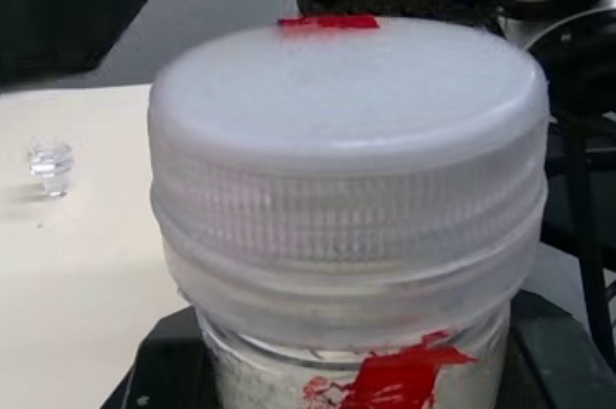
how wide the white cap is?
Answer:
Something like 35 millimetres.
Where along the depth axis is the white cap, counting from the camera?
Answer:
Its depth is about 52 millimetres.
